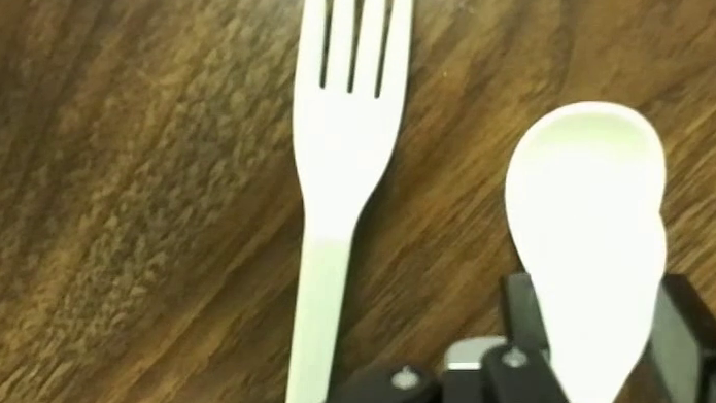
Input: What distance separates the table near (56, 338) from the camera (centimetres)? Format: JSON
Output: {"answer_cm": 20.3}
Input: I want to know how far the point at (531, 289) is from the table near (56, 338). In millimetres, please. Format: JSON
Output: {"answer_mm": 123}
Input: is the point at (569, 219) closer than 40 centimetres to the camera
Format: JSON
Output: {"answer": true}
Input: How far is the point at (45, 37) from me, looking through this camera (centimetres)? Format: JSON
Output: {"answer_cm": 18.2}
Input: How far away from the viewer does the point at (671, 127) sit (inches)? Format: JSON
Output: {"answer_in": 6.9}
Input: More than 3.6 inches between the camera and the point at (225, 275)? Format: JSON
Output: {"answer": true}
